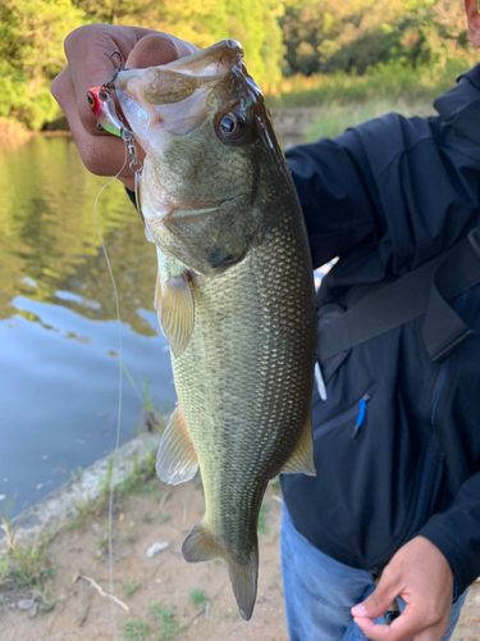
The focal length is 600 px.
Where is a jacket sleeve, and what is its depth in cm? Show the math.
Pixel: (332, 196)
Edge pixels: (319, 140), (343, 253)
Size in pixels = √((343 - 319)² + (253 - 140)²) = 116 px
Actual size ≈ 14.0 cm
Distance = focal length · actual size / size in pixels = 600 · 14.0 / 116 = 72.4 cm
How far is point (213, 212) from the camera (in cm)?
54.8
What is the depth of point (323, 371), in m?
0.75
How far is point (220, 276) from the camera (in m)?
0.56
